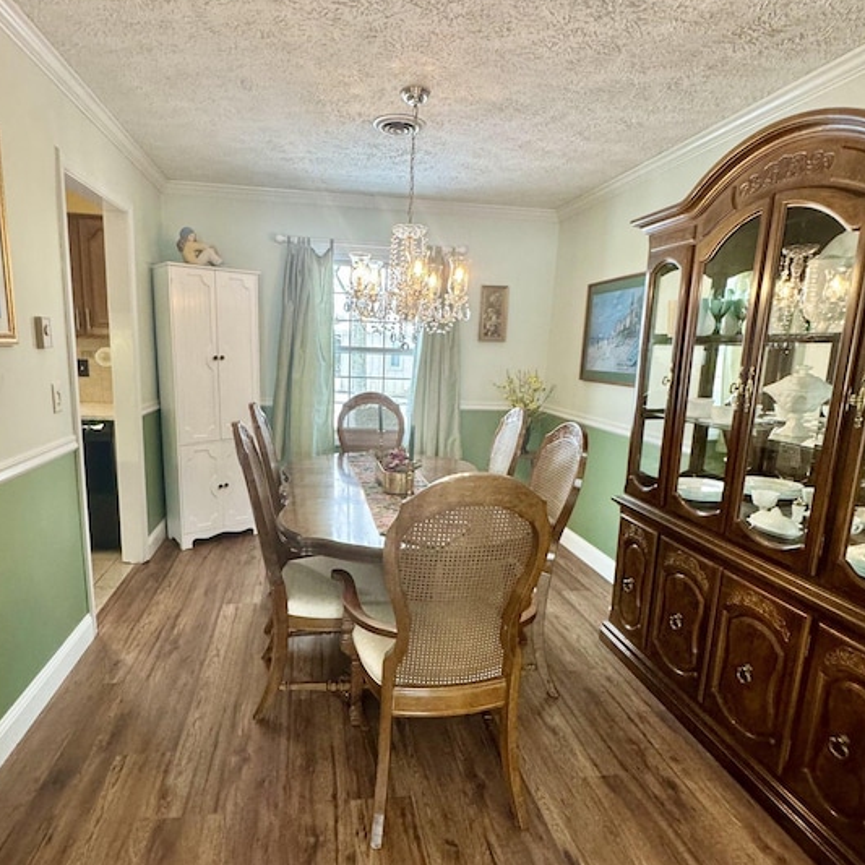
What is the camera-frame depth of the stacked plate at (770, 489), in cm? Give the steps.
Edges: (744, 489), (803, 496)
Physical span across the line of sight ≈ 20.2 cm
Span in the image = √((803 − 744)² + (496 − 489)²) = 59 px
Focal length ≈ 550 px
Depth = focal length × physical span / span in the image = 550 × 20.2 / 59 = 188.3 cm
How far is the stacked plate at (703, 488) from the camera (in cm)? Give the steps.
Edges: (676, 487), (722, 493)
Physical span across the line of sight ≈ 18.4 cm
Span in the image = √((722 − 676)² + (493 − 487)²) = 46 px
Depth = focal length × physical span / span in the image = 550 × 18.4 / 46 = 220.0 cm
